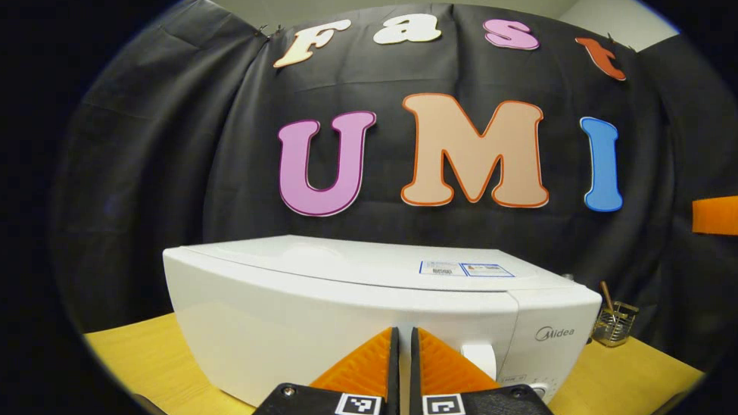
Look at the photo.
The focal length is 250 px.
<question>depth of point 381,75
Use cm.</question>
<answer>57.4cm</answer>
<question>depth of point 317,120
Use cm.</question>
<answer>62.3cm</answer>
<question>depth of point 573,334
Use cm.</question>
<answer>9.4cm</answer>
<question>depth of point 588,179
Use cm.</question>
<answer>39.7cm</answer>
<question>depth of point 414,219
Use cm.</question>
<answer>51.2cm</answer>
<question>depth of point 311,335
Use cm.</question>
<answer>13.7cm</answer>
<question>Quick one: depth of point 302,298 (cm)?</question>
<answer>14.0cm</answer>
